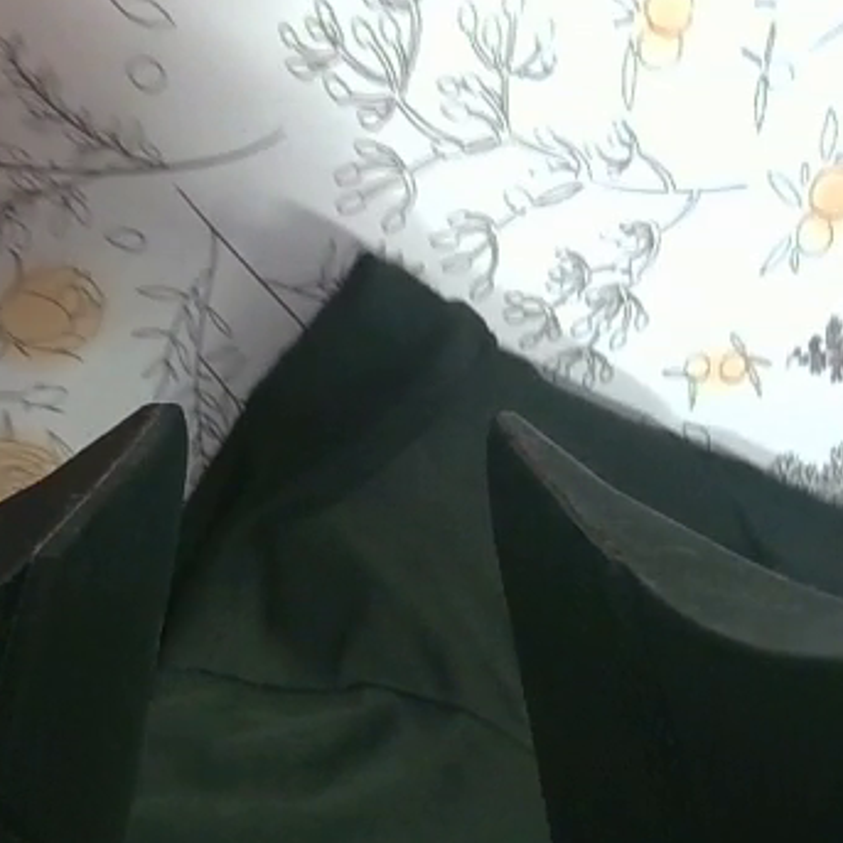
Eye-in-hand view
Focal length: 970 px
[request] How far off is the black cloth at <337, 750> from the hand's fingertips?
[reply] 10.2 cm.
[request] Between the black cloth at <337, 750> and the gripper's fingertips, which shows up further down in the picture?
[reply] The black cloth at <337, 750>.
